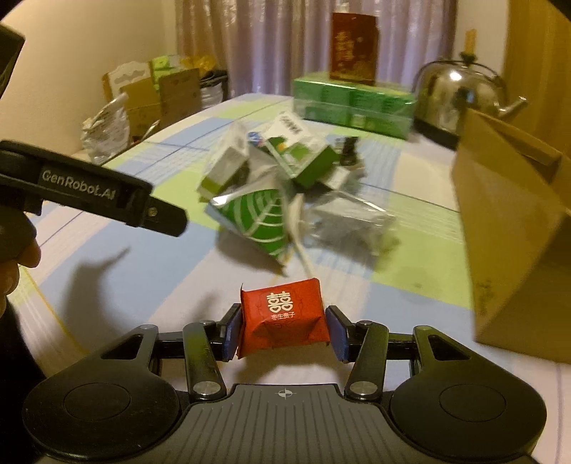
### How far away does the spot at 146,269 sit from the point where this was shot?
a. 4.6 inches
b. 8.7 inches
b.

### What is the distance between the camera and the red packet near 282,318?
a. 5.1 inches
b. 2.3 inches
a.

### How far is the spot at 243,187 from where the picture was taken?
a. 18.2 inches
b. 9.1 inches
b.

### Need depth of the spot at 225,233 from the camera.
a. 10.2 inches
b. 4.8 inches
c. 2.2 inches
a.

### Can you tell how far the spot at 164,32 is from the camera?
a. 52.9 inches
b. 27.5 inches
a.

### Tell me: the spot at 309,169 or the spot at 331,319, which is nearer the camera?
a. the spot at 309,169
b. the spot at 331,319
b.

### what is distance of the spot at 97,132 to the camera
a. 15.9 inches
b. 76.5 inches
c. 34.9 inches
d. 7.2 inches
c.

